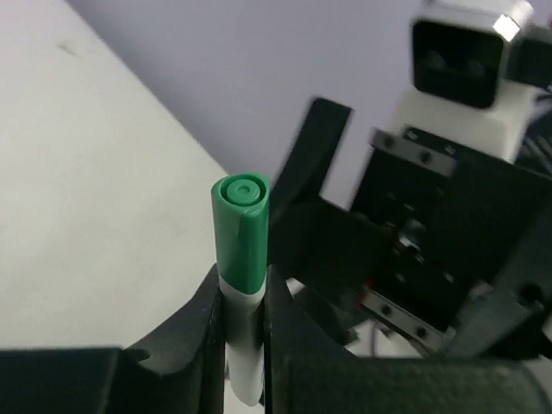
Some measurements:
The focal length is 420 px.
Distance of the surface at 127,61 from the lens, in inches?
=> The surface at 127,61 has a depth from the camera of 28.6 in.
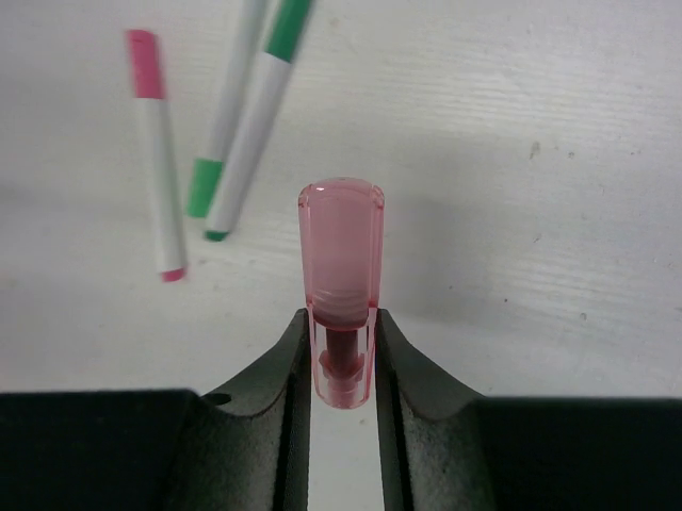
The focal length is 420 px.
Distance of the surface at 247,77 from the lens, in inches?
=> The surface at 247,77 has a depth from the camera of 7.6 in.
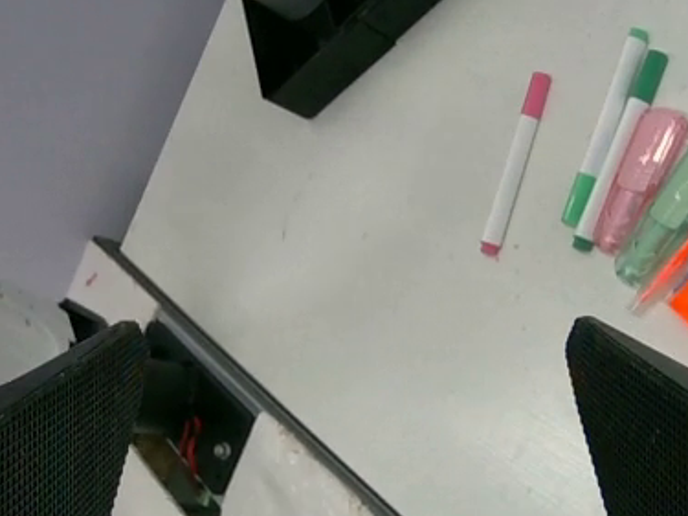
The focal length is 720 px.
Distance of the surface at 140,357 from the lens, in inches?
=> The surface at 140,357 has a depth from the camera of 5.8 in.
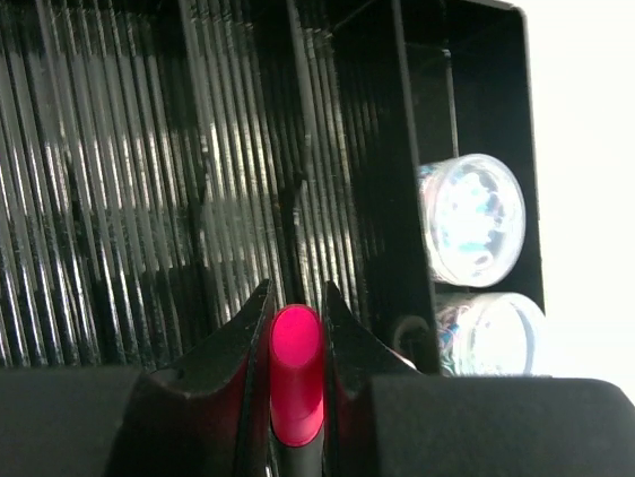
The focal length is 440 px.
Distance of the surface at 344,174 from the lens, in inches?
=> The surface at 344,174 has a depth from the camera of 8.5 in.
